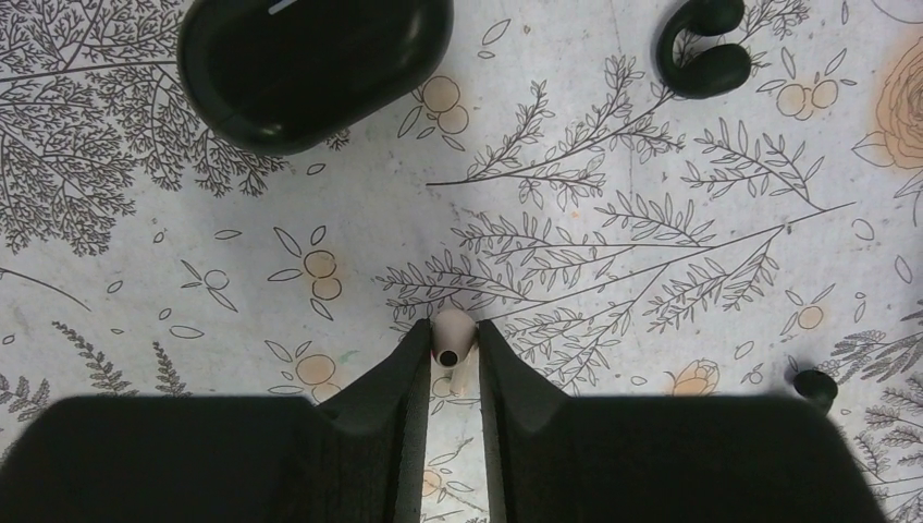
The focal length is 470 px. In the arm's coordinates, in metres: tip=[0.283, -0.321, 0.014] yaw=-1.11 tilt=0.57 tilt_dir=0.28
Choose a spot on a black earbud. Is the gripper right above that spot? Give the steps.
Black earbud: pixel (713, 75)
Spot straight below the gripper: (456, 325)
Gap right in the picture: about 0.068 m
Gap up in the picture: about 0.074 m
Picture right, in the arm's axes = (cos(yaw), sin(yaw)) = (cos(-1.11), sin(-1.11)) = (0.445, -0.896)
Picture up, in the arm's axes = (-sin(yaw), cos(yaw)) = (0.896, 0.445)
Move = gap right * picture right + gap up * picture up = 0.068 * (0.445, -0.896) + 0.074 * (0.896, 0.445) = (0.097, -0.028) m
Goal = tip + move = (0.283, -0.321) + (0.097, -0.028) = (0.380, -0.349) m
Distance to move = sqrt(0.097^2 + (-0.028)^2) = 0.101 m
Lined up (within 0.02 m)? 0.101 >= 0.02, so no
